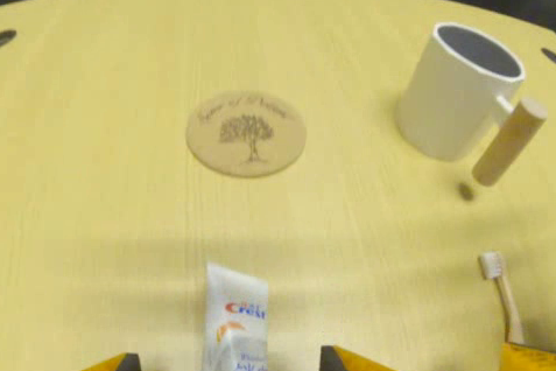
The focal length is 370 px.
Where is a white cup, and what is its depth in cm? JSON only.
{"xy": [456, 103], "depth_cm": 23.0}
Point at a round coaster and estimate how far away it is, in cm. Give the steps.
Pixel: (244, 135)
Edge pixels: (187, 134), (305, 134)
Size in the image = 305 - 187 = 118 px
Physical size ≈ 9.2 cm
Distance = focal length × physical size / size in the image = 370 × 9.2 / 118 = 28.8 cm
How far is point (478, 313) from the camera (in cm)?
20.5
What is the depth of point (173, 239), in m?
0.23
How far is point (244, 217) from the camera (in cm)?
24.3
